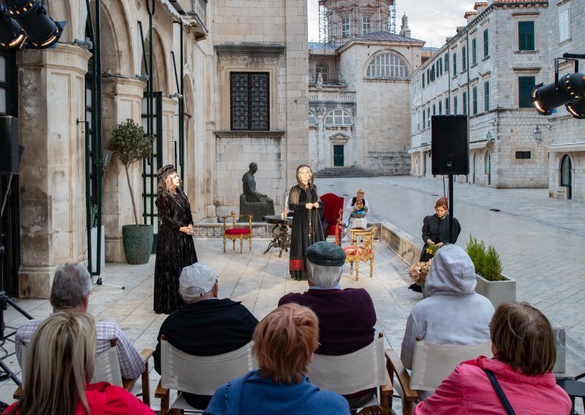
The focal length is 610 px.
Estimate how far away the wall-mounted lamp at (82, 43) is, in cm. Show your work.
Edges: (73, 40), (93, 47)
Actual size ≈ 27.3 cm
Apparent size = √((93 − 73)² + (47 − 40)²) = 21 px
Distance from the camera = focal length × actual size / apparent size = 610 × 27.3 / 21 = 793.0 cm
